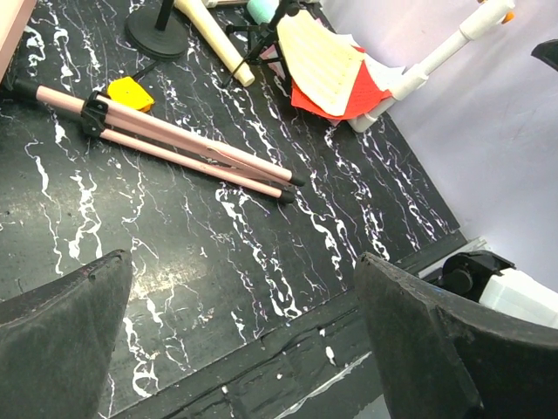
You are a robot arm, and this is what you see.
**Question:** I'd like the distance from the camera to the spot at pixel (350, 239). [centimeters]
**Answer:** Around 66.0 centimeters

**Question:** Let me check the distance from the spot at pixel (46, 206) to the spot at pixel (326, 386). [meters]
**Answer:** Around 0.423 meters

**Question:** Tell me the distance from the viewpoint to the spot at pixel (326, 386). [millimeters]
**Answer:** Around 508 millimeters

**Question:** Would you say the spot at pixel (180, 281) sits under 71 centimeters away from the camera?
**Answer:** Yes

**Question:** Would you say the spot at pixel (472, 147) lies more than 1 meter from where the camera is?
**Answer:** No

